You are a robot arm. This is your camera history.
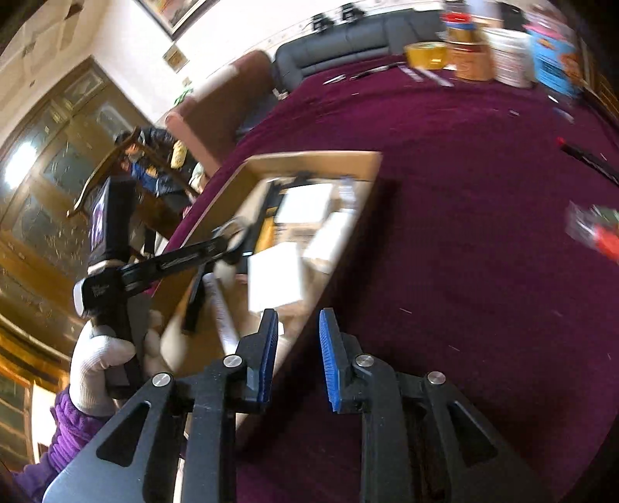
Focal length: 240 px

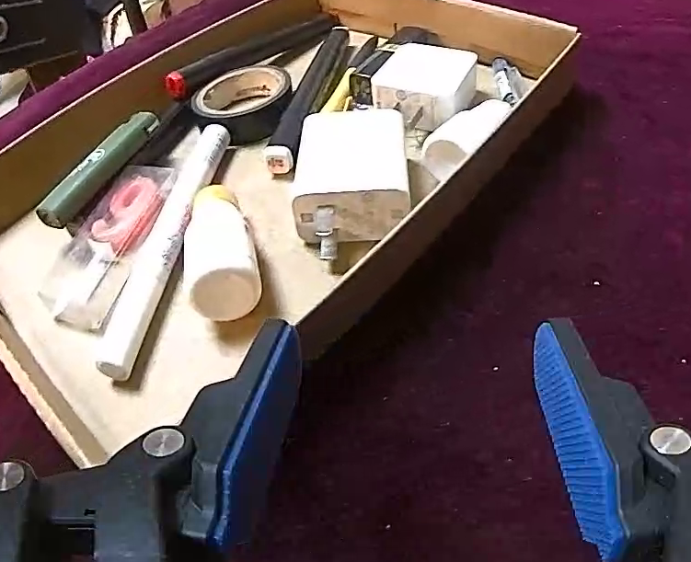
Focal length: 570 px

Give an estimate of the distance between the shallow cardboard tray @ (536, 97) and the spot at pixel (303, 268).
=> 13.0cm
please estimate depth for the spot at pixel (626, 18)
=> 34.4cm
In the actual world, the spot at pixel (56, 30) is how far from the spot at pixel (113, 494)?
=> 9.5cm
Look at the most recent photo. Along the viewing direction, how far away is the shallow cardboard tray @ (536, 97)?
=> 23.9cm
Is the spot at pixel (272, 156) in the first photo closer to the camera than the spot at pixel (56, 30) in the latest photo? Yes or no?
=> no
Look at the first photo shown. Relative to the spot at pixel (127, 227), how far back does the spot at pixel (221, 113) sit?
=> 103.5cm
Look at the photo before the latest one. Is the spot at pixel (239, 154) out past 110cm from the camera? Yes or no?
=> no
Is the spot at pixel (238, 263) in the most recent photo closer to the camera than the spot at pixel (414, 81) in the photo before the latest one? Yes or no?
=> yes
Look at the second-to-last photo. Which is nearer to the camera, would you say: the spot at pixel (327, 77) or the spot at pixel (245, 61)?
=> the spot at pixel (327, 77)
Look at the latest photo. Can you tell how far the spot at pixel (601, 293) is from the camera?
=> 19.7cm
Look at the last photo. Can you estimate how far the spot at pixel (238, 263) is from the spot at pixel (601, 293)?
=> 13.2cm
